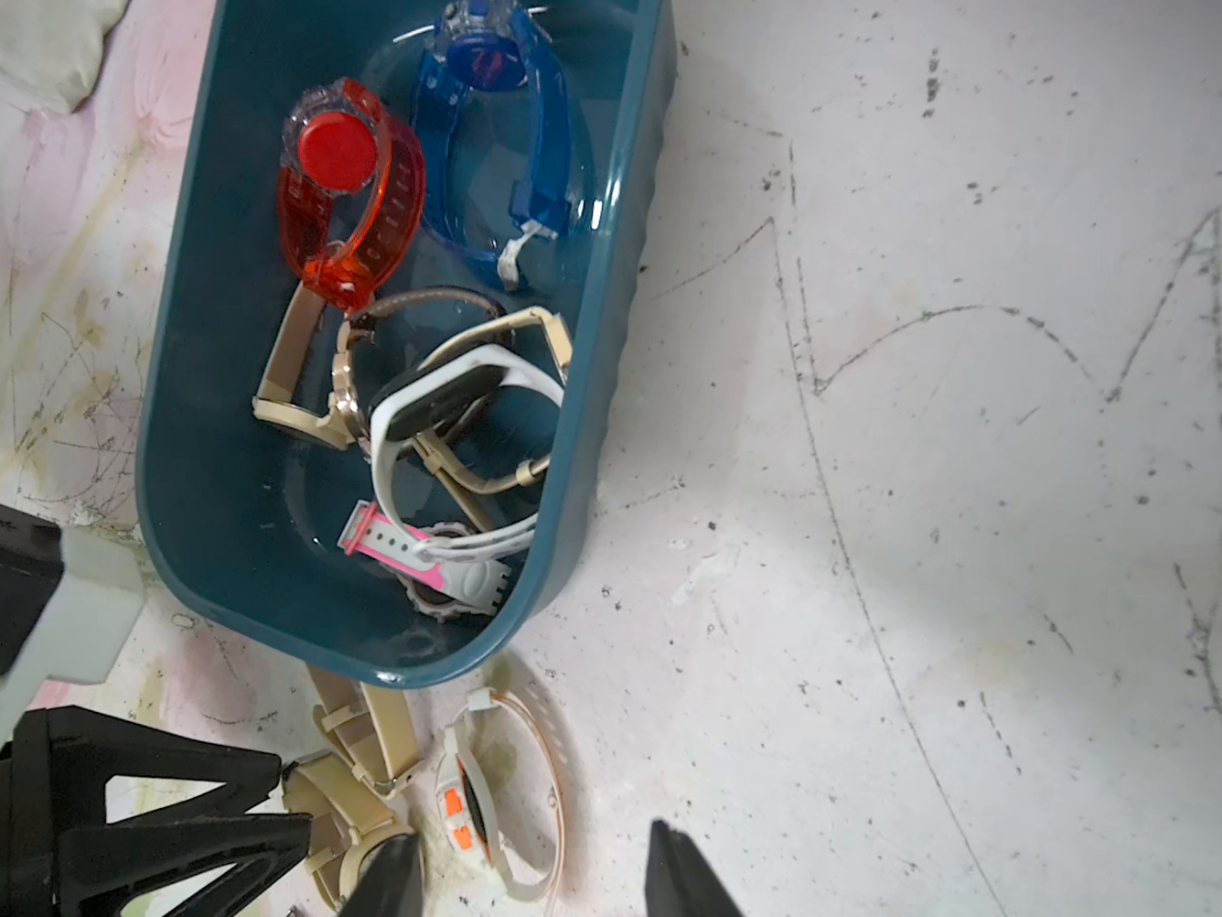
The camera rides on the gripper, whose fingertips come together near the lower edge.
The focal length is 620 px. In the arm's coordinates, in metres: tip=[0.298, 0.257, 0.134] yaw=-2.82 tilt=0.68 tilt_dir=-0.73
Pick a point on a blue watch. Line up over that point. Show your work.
Blue watch: pixel (490, 53)
Spot straight below the gripper: (664, 725)
Offset right in the picture ≈ -0.048 m
Offset up in the picture ≈ 0.213 m
Picture right, in the arm's axes = (cos(yaw), sin(yaw)) = (cos(-2.82), sin(-2.82)) = (-0.949, -0.316)
Picture up, in the arm's axes = (-sin(yaw), cos(yaw)) = (0.316, -0.949)
Move = offset right × picture right + offset up × picture up = -0.048 × (-0.949, -0.316) + 0.213 × (0.316, -0.949) = (0.113, -0.187) m
Target = tip + move = (0.298, 0.257) + (0.113, -0.187) = (0.411, 0.070) m
Distance to move = √(0.113² + (-0.187)²) = 0.218 m
Lined up before the move (within 0.02 m)? 0.218 ≥ 0.02, so no
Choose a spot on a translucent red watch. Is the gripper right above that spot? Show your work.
Translucent red watch: pixel (349, 148)
Spot straight below the gripper: (664, 725)
Offset right in the picture ≈ -0.109 m
Offset up in the picture ≈ 0.199 m
Picture right, in the arm's axes = (cos(yaw), sin(yaw)) = (cos(-2.82), sin(-2.82)) = (-0.949, -0.316)
Picture up, in the arm's axes = (-sin(yaw), cos(yaw)) = (0.316, -0.949)
Move = offset right × picture right + offset up × picture up = -0.109 × (-0.949, -0.316) + 0.199 × (0.316, -0.949) = (0.166, -0.154) m
Target = tip + move = (0.298, 0.257) + (0.166, -0.154) = (0.464, 0.103) m
Distance to move = √(0.166² + (-0.154)²) = 0.226 m
Lined up (within 0.02 m)? 0.226 ≥ 0.02, so no
